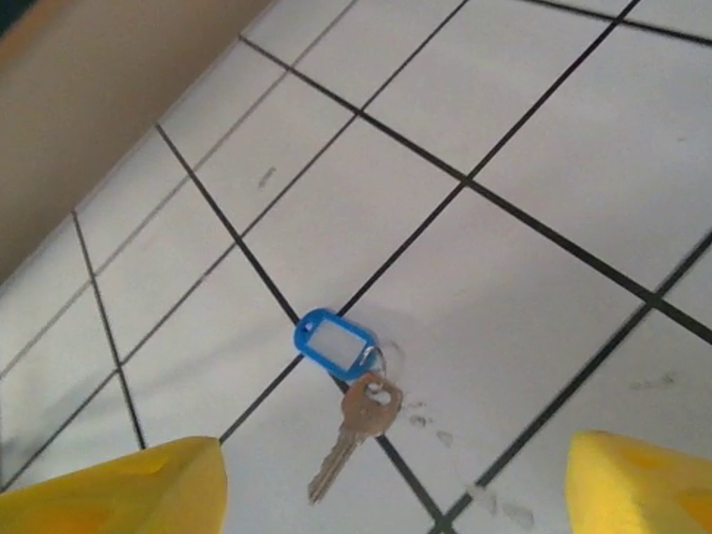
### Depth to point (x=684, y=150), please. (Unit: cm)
Roughly 20.5cm.

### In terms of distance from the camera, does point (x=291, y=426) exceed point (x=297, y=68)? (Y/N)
N.

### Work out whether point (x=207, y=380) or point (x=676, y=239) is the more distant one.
Point (x=207, y=380).

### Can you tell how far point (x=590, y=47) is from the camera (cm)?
Roughly 25.6cm.

